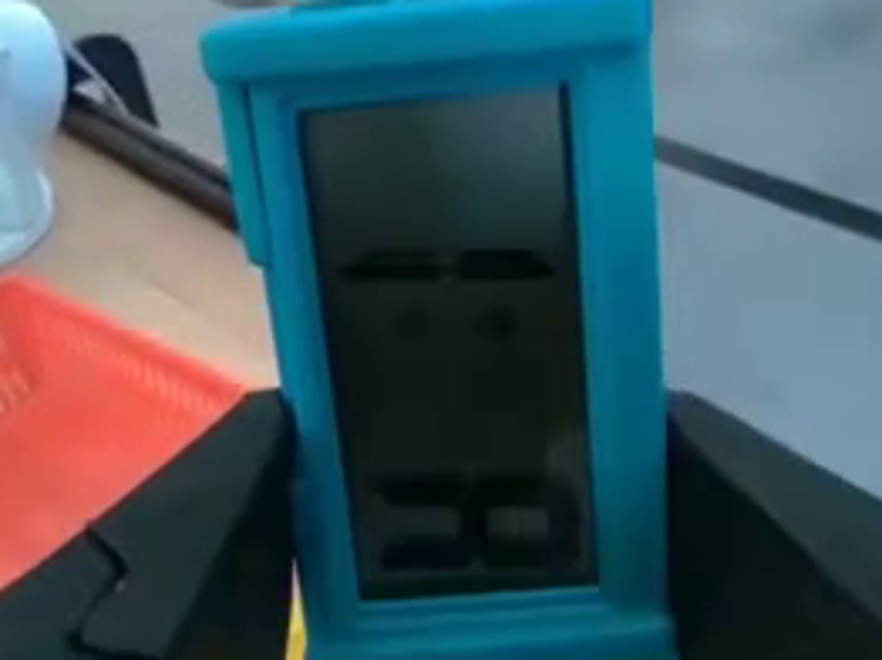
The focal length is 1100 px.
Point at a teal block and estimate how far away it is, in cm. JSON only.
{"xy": [446, 298], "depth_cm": 9.2}
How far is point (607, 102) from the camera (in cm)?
8.5
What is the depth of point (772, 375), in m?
1.582
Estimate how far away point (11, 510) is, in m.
0.444
